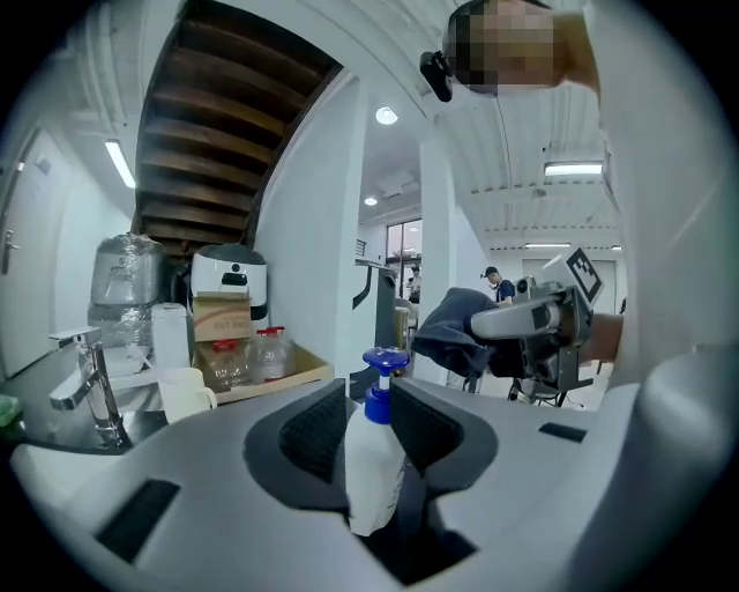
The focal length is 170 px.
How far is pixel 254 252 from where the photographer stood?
1.11 metres

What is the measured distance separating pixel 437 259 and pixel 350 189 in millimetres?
863

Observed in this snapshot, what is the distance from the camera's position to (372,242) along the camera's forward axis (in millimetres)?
6499

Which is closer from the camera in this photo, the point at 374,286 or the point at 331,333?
the point at 331,333

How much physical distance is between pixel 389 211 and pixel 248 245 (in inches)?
197.87

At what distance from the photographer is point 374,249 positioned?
656.0 centimetres

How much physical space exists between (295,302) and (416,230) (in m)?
5.77

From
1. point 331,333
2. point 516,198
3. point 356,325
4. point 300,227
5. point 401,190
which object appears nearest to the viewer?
point 331,333

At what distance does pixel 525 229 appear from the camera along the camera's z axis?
10.821 ft

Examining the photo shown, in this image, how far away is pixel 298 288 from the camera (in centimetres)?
100.9

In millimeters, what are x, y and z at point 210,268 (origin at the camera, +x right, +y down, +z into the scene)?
(-984, -164, 854)

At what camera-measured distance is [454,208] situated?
4.422 feet

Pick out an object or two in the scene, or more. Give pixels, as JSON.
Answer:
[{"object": "blue pump", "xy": [385, 363]}, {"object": "soap dispenser", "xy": [371, 470]}]

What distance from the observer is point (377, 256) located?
6620mm

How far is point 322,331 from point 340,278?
0.28 meters

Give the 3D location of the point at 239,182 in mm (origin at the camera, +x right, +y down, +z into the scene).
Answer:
(-1212, -1058, 1231)

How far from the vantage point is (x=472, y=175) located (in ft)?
6.67

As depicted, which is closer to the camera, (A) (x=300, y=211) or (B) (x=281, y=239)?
(A) (x=300, y=211)
